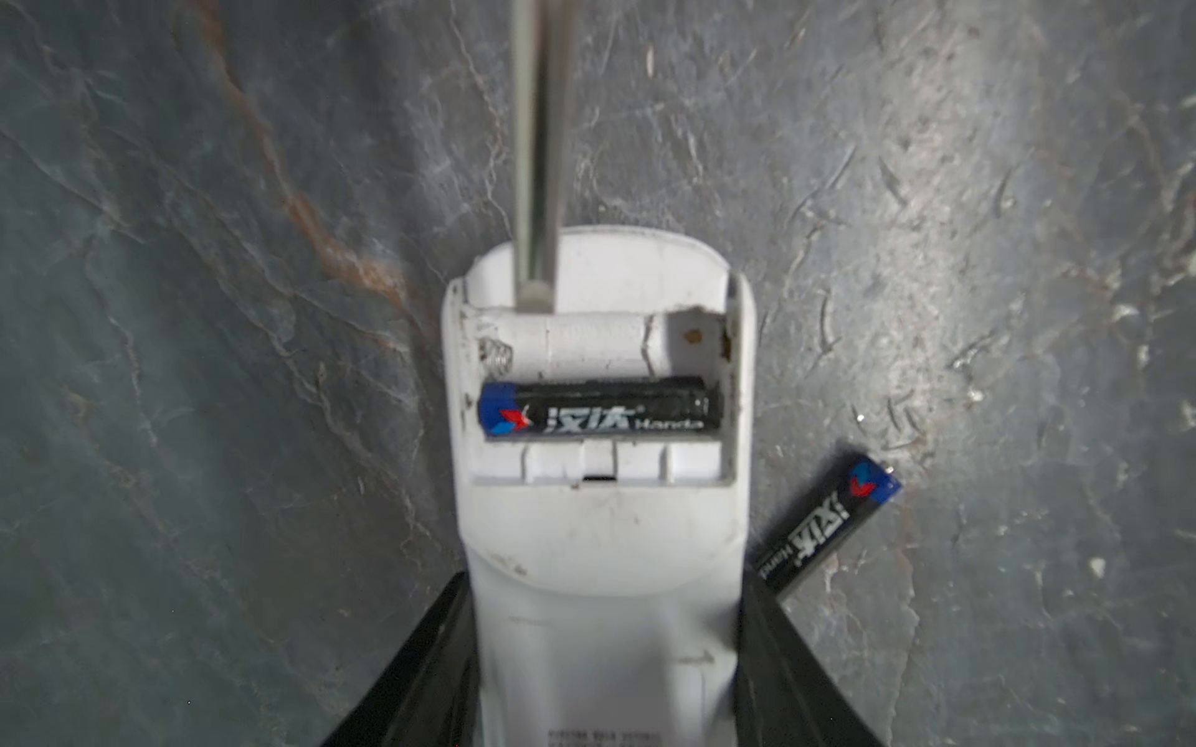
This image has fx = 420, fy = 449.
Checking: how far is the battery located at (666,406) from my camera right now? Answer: It's about 0.078 m away.
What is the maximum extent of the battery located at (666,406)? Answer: Approximately 0.045 m.
